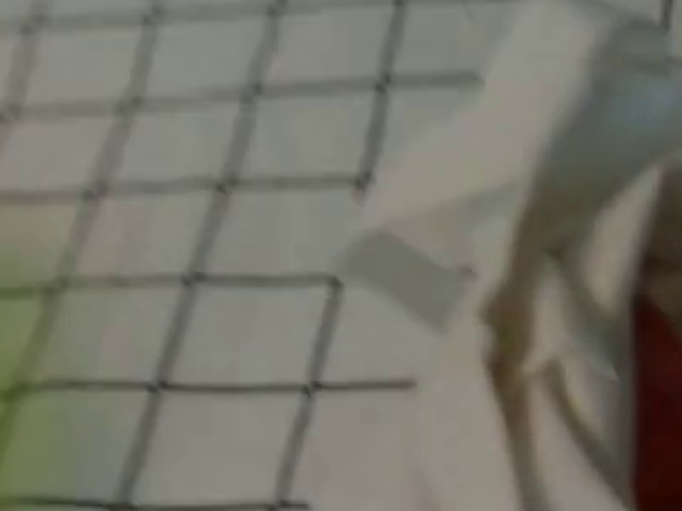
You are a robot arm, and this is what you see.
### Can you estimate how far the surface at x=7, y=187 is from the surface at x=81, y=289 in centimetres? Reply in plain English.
Straight-line distance, the surface at x=81, y=289 to the surface at x=7, y=187: 5.9 centimeters.

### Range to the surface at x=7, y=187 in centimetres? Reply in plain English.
The surface at x=7, y=187 appears at a camera distance of 57.4 centimeters.

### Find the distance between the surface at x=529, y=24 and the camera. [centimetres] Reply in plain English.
The camera sees the surface at x=529, y=24 at a depth of 40.2 centimeters.

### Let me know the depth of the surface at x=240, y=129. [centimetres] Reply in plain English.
The distance from the camera to the surface at x=240, y=129 is 56.0 centimeters.

